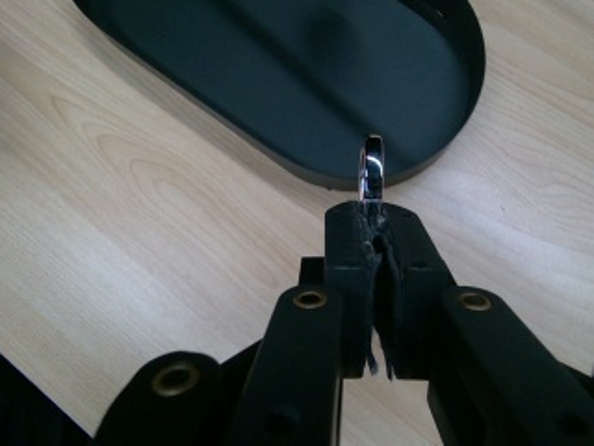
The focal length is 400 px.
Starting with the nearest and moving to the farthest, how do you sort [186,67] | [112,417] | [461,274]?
1. [112,417]
2. [461,274]
3. [186,67]

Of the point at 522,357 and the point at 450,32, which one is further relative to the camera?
the point at 450,32

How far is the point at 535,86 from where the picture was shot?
0.828 feet

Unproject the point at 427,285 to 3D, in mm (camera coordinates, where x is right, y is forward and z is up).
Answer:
(25, 76, -12)

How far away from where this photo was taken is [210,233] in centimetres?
25.9

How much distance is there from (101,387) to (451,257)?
22.4 centimetres

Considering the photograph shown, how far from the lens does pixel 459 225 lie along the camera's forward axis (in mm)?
242

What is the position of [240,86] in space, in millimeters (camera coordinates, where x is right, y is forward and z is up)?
(-37, 273, 91)

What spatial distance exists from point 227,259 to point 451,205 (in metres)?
0.144

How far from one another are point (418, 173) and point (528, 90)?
96mm

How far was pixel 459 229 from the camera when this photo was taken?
0.241m

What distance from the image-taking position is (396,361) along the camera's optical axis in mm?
80

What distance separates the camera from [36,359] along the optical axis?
0.258 metres

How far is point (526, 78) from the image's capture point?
0.254 meters

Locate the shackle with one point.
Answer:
(372, 168)

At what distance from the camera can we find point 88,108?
0.285m

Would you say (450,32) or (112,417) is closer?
(112,417)

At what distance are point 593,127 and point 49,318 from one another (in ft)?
1.196
